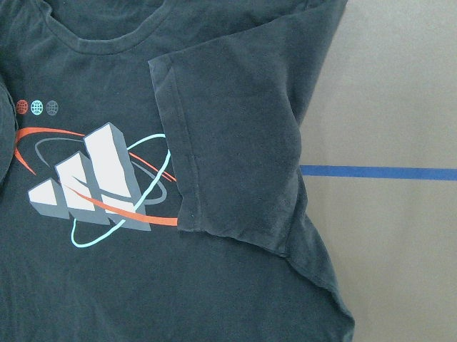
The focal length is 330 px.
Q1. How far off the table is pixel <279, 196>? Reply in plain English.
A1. It's 17 millimeters up.

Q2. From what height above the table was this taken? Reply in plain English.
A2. The camera is at 320 millimeters.

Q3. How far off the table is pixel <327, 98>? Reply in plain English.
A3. Its height is 0 millimeters.

